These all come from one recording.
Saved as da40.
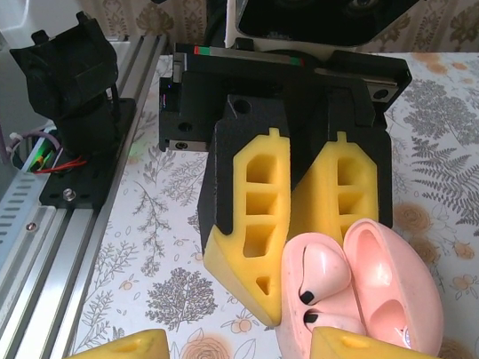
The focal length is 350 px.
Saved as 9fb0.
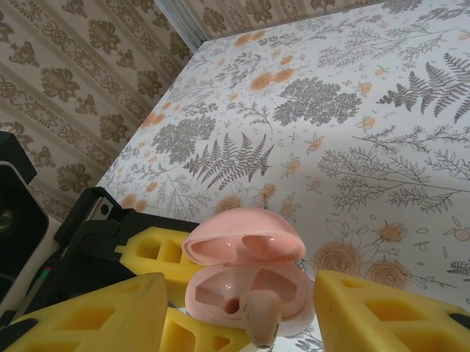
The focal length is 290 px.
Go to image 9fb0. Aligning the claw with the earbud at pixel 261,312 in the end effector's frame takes 6 mm right and 2 mm down.
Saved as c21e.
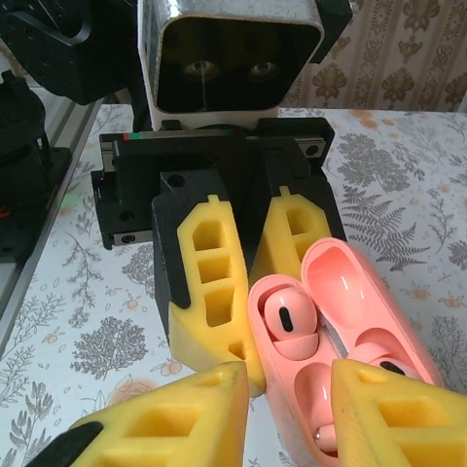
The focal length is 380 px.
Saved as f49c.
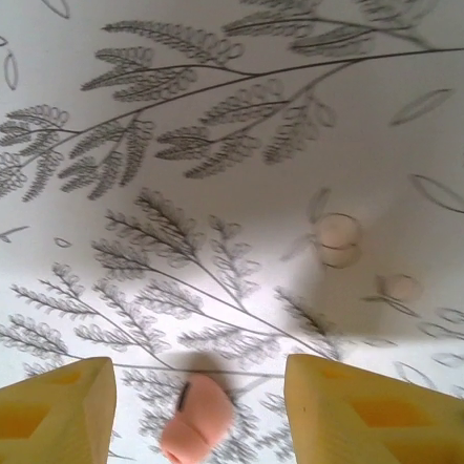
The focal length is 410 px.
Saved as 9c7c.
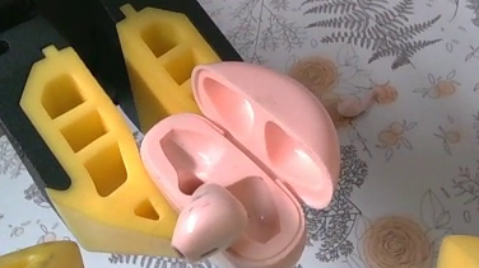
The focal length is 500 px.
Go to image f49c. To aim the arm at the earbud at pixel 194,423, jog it 1 mm left and 22 mm down.
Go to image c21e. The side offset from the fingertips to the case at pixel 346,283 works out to 17 mm right.
